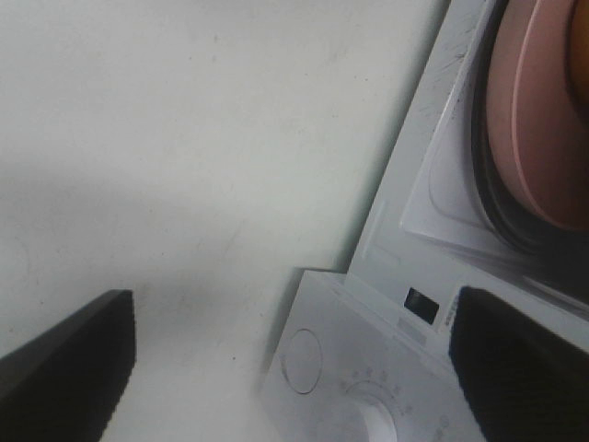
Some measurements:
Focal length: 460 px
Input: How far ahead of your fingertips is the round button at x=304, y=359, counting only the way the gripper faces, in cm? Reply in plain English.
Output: The approach-axis offset between the TCP and the round button at x=304, y=359 is 11.7 cm.
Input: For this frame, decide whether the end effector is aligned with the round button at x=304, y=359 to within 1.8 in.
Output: No.
